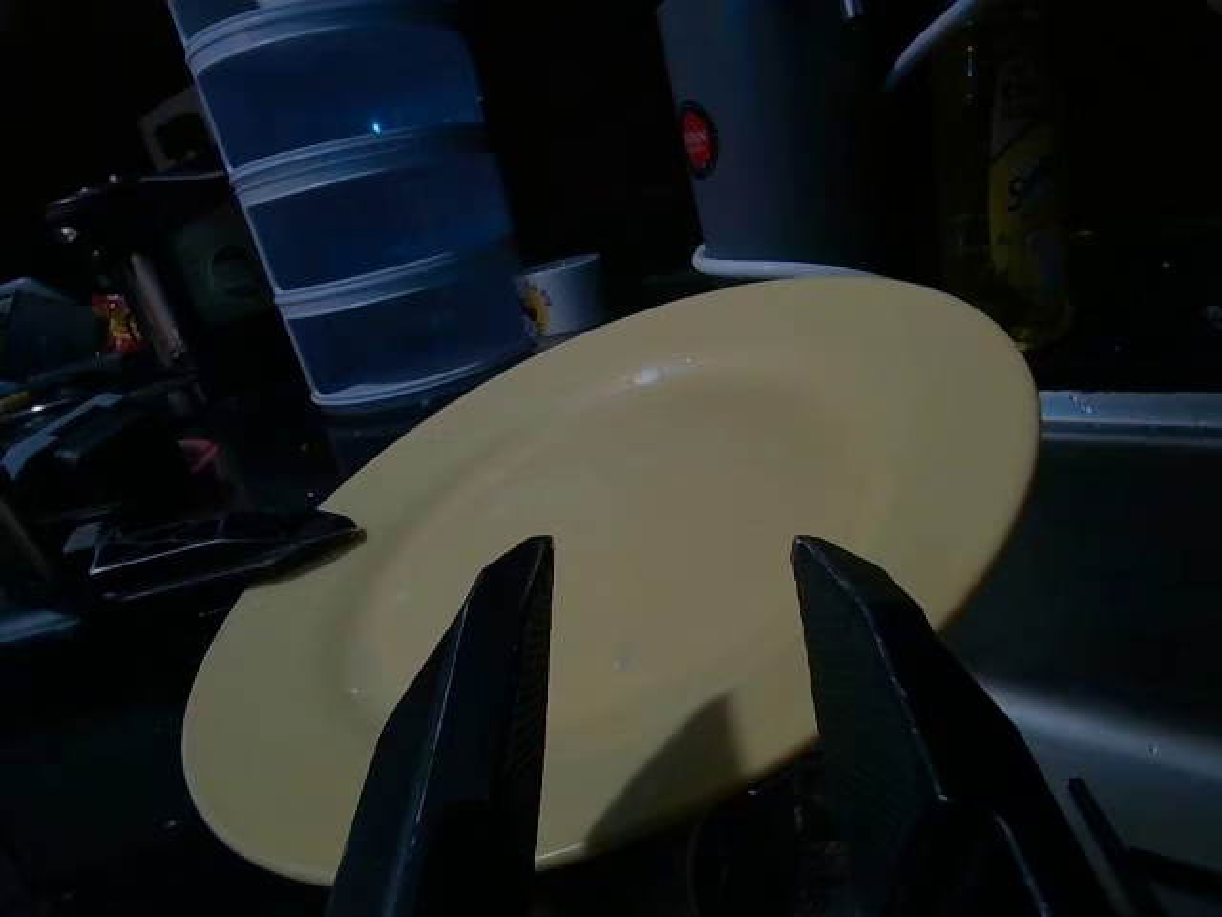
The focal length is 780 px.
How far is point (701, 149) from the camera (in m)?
0.486
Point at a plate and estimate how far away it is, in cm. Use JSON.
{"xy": [860, 411], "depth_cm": 18.6}
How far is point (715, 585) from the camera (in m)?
0.169
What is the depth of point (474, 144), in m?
0.689
